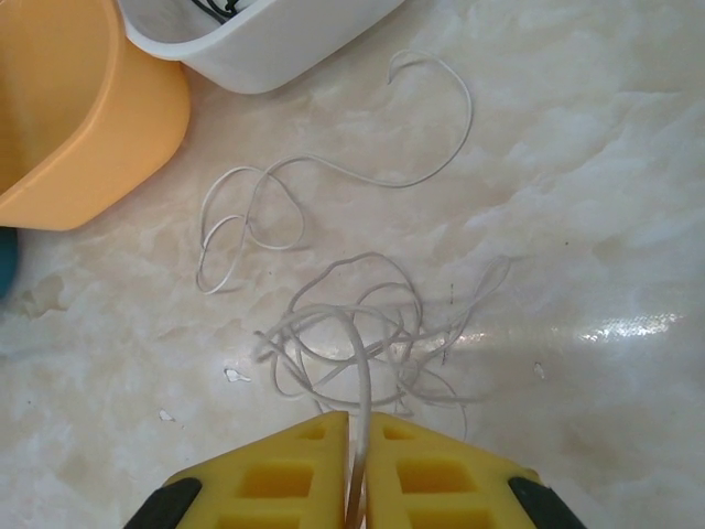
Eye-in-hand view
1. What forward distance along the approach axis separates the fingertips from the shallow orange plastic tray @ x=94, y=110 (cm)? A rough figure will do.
14cm.
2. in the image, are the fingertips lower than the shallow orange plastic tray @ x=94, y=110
Yes.
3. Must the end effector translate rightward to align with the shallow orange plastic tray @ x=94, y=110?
No.
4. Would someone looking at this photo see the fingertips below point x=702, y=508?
No.
